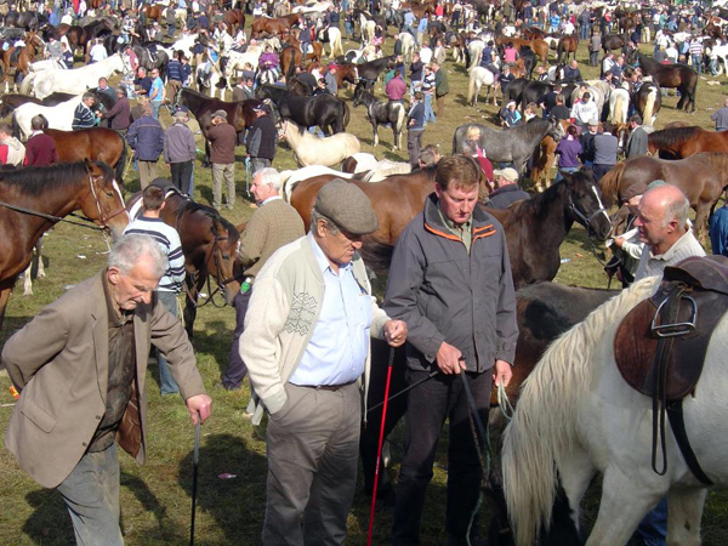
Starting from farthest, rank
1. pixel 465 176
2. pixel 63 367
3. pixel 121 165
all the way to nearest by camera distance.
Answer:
pixel 121 165 → pixel 465 176 → pixel 63 367

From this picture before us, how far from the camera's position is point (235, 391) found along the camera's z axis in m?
7.66

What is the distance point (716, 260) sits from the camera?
12.4 feet

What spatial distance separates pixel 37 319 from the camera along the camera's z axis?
11.3ft

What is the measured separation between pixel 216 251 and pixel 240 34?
95.3ft

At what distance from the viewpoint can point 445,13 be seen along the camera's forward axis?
4538 centimetres

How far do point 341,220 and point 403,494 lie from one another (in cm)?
166

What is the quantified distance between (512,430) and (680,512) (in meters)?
0.89

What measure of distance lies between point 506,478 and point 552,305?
208 centimetres

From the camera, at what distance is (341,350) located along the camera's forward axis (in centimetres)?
379

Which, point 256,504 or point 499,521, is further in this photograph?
point 256,504

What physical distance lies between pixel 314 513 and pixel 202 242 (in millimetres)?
4643

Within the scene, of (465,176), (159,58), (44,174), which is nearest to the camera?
(465,176)

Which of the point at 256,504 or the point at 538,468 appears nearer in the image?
the point at 538,468

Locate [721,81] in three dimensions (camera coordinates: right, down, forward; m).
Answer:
(15.23, -8.15, 36.09)

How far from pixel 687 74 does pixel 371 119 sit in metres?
13.8

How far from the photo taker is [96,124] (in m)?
18.9

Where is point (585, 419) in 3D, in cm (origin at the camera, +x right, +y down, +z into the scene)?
(98, 65, 375)

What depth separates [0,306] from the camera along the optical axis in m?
7.96

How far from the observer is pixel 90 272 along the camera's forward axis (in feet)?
39.6

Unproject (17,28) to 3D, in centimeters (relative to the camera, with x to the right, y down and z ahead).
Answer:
(-1422, -1003, 3475)

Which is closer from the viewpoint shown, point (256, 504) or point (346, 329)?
point (346, 329)

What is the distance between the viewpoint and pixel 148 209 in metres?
6.84
